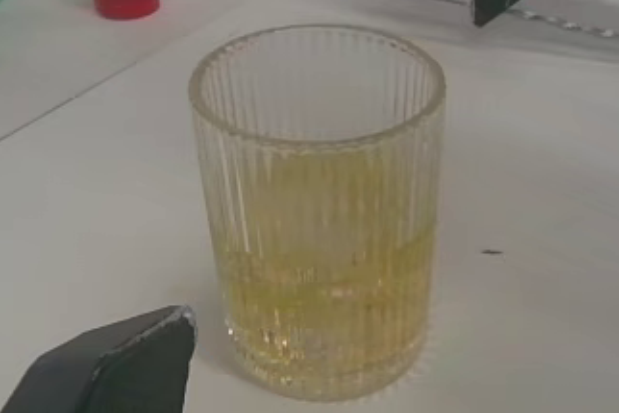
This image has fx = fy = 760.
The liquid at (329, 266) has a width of 0.062 m.
